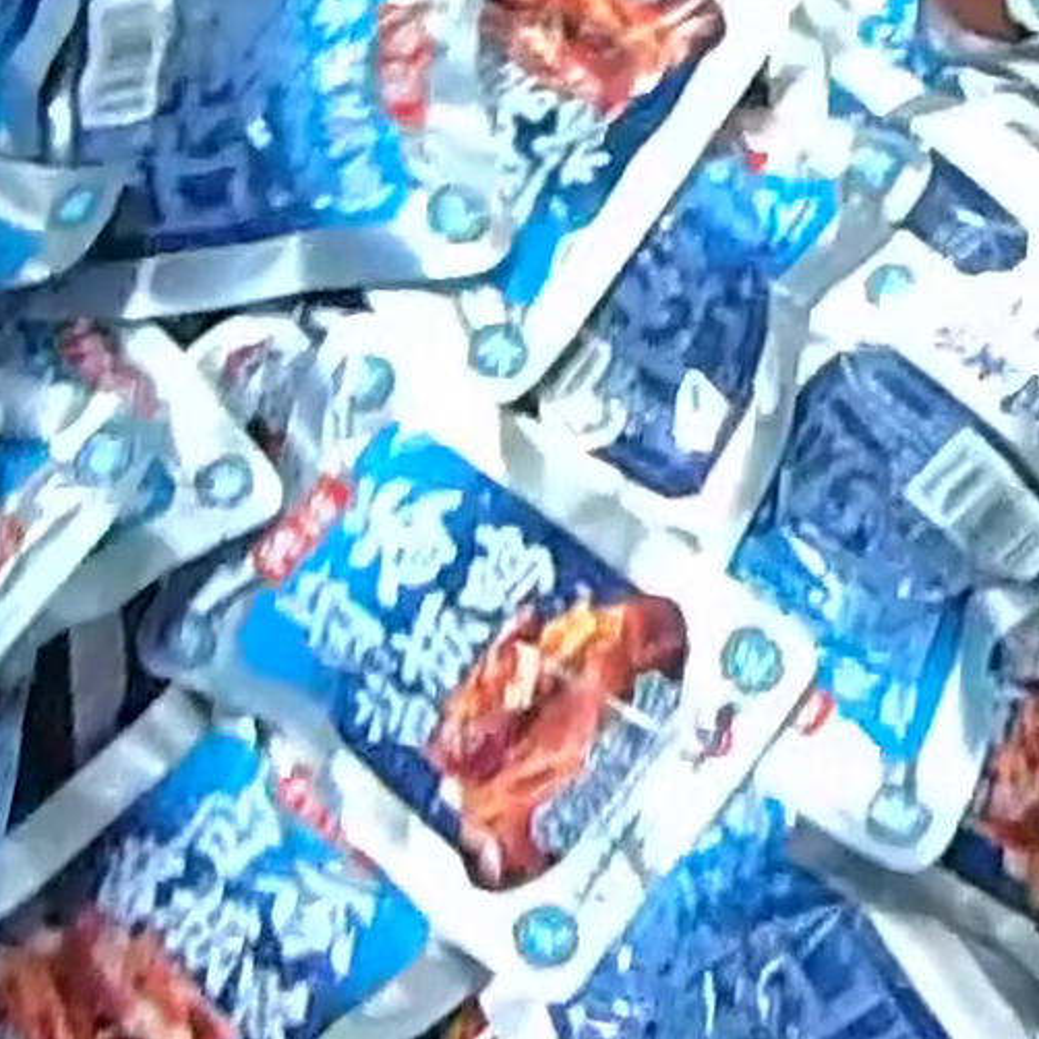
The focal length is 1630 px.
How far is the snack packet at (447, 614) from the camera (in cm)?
36.6
